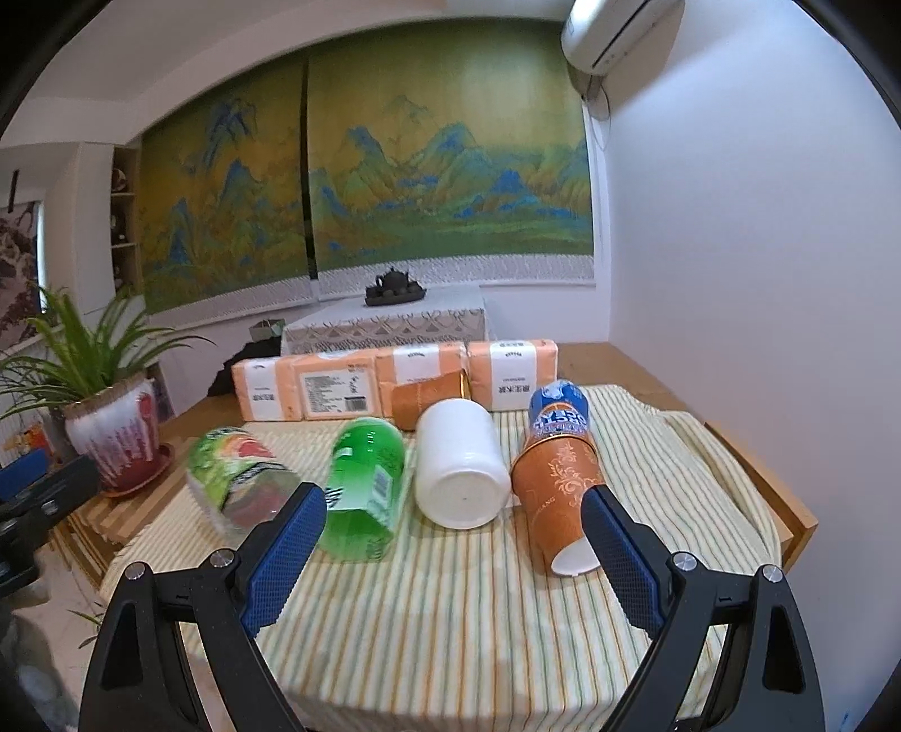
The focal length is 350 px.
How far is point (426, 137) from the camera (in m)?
1.437
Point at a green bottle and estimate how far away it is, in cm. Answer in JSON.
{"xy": [366, 479], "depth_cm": 24.4}
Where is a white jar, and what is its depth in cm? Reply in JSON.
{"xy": [459, 471], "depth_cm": 23.7}
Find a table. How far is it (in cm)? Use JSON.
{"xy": [451, 620], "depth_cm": 18.6}
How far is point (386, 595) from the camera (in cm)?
20.6
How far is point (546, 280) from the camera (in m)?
1.717
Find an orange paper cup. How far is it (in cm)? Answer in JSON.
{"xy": [555, 496], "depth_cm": 21.6}
